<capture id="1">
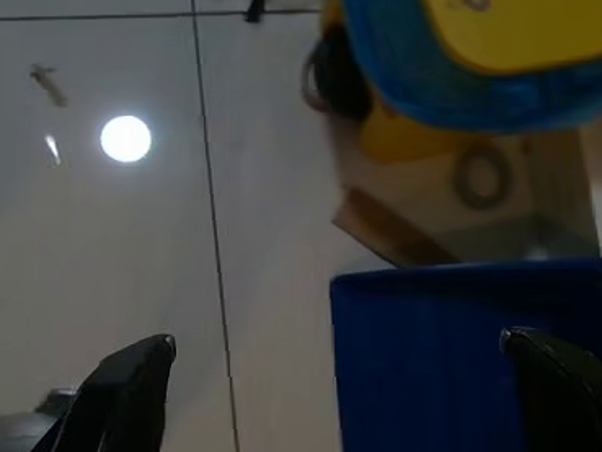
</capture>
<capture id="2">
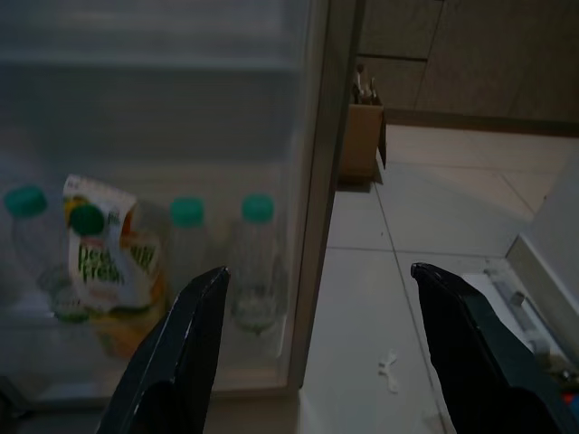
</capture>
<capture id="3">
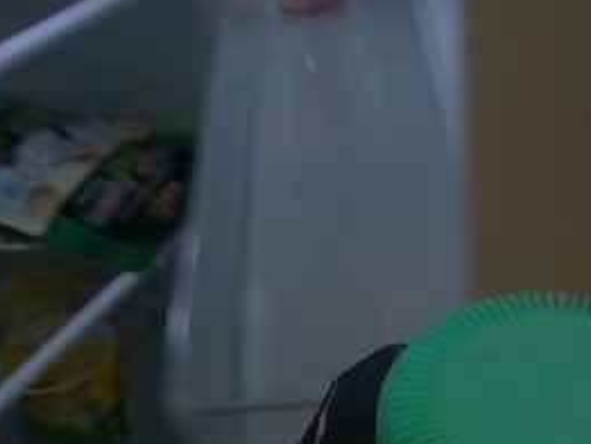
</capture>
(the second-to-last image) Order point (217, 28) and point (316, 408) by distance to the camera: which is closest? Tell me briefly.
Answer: Point (217, 28).
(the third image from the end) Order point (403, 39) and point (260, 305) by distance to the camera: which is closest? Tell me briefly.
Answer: Should be point (403, 39).
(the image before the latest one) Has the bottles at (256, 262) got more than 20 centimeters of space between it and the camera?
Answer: yes
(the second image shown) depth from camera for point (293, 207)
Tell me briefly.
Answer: It's about 36.0 centimeters away.
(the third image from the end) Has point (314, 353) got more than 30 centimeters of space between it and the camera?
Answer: yes
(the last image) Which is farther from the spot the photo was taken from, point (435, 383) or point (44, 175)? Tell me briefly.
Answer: Looks like point (44, 175).
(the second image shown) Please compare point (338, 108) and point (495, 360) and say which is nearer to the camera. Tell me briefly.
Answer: point (495, 360)
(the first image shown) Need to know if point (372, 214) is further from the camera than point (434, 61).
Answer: yes
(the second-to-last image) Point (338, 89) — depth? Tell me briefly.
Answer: 31.7 centimeters or so.
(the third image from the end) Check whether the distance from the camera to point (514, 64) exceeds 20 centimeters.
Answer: yes
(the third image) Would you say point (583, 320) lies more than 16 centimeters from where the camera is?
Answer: no
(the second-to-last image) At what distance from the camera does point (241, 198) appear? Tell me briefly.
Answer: Around 34.4 centimeters.
